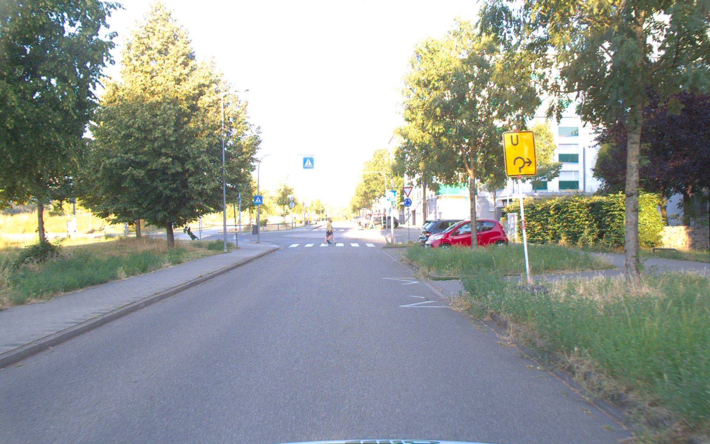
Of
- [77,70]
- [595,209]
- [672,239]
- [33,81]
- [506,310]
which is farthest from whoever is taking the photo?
[595,209]

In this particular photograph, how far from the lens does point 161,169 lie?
2727cm

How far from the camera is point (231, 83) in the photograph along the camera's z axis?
98.5 ft

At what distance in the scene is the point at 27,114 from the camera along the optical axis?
1017 cm

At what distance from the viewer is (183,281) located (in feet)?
48.5

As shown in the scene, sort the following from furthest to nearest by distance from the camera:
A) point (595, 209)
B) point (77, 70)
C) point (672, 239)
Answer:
point (595, 209) > point (672, 239) > point (77, 70)

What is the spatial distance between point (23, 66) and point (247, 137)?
2048 centimetres

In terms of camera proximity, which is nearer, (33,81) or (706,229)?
(33,81)

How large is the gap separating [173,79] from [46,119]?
16.5 meters

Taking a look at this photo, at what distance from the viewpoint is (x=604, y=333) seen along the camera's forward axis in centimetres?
594

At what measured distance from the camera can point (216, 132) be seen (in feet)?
89.6

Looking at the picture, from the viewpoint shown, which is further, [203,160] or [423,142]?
[203,160]

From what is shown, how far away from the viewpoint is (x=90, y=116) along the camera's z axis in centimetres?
1274

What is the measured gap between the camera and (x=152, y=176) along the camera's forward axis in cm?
2865

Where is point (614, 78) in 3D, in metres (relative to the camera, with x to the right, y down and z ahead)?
(3.94, -2.08, 9.28)

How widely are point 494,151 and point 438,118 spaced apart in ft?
9.30

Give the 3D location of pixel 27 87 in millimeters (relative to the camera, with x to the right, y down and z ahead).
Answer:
(-5758, -2150, 10326)

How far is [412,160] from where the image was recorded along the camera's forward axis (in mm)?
35196

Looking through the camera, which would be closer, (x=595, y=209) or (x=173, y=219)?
(x=595, y=209)

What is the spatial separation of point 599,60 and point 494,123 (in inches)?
537

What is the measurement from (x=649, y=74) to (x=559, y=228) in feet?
55.0

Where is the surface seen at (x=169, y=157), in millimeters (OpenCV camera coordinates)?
(-8534, -2606, 26633)

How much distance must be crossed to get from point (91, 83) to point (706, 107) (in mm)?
20709
